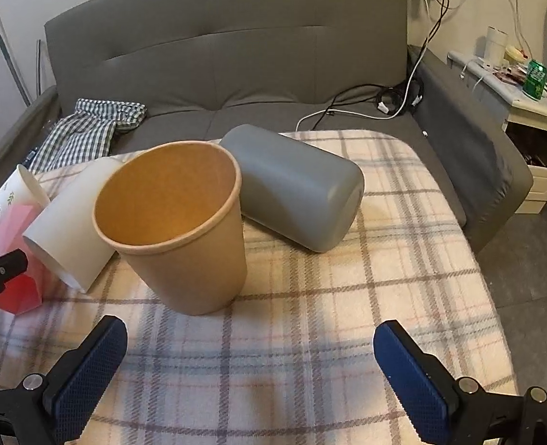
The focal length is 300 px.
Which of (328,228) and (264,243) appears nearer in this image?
(328,228)

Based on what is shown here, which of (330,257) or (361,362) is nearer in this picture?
(361,362)

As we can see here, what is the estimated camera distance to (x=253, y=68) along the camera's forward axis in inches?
30.02

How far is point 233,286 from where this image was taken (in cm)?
18.9

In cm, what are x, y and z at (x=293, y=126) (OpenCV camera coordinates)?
(5.4, -24.4, 72.6)

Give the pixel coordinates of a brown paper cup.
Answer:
(180, 228)

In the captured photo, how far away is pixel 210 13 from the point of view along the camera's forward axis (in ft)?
2.16

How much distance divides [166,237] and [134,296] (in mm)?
52

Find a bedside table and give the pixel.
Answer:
(541, 121)

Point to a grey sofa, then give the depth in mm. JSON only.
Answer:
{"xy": [228, 55], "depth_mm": 737}

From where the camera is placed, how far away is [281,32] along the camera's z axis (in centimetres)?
69.3

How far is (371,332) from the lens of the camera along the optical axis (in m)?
0.18

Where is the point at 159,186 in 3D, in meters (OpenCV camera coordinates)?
(-0.077, -0.025, 0.189)

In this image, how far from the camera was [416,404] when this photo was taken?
0.229ft

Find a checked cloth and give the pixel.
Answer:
(88,127)

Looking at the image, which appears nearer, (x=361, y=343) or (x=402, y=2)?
(x=361, y=343)

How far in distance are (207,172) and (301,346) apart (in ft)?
0.41

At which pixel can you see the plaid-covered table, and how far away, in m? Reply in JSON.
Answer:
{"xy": [300, 392], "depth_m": 0.153}

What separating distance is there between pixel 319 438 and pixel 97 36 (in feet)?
3.46

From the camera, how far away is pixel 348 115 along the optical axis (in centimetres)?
74.7

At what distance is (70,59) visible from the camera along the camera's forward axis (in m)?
0.70

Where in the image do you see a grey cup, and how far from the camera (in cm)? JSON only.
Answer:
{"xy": [294, 187], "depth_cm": 18.8}

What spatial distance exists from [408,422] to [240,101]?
2.807 ft
